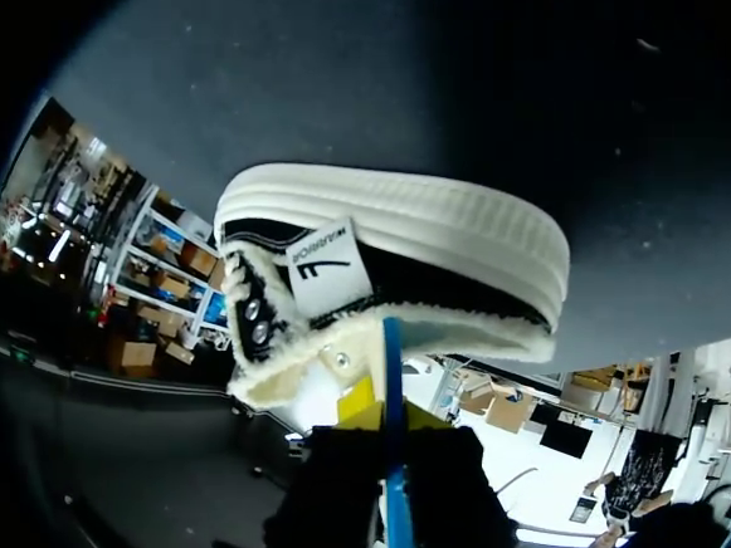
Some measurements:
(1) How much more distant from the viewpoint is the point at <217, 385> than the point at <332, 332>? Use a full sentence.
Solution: The distance from the camera to the point at <217, 385> minus the distance to the point at <332, 332> comes out to 368.4cm.
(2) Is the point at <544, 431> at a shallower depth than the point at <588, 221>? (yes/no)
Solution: No
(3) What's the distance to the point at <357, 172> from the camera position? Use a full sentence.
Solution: The photo places the point at <357, 172> at a depth of 11.2cm.
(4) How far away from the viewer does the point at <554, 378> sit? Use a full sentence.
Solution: The point at <554, 378> lies at roughly 100.6cm from the camera.
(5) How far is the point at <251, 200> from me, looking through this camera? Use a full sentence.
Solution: In this image, the depth of the point at <251, 200> is roughly 14.5cm.
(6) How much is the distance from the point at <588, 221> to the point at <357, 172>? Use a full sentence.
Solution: As the crow flies, the point at <588, 221> to the point at <357, 172> is 9.7cm.
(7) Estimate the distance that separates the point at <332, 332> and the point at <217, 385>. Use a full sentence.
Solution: The vector from the point at <332, 332> to the point at <217, 385> has a length of 487.9cm.
